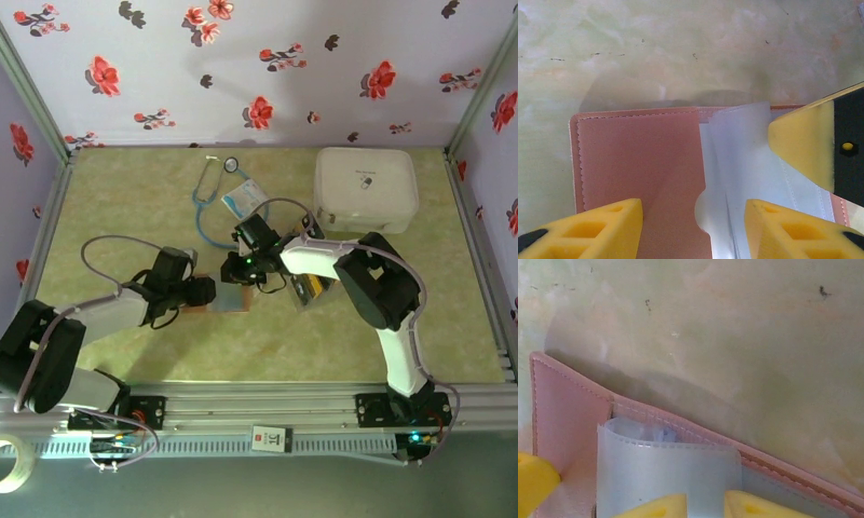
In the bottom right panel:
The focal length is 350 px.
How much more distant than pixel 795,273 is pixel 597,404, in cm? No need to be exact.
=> Something like 5 centimetres.
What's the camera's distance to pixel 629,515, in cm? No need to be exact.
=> 8 centimetres from the camera.
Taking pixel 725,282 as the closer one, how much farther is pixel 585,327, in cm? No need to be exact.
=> by 4 centimetres
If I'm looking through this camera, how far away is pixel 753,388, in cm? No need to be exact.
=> Depth: 9 centimetres.
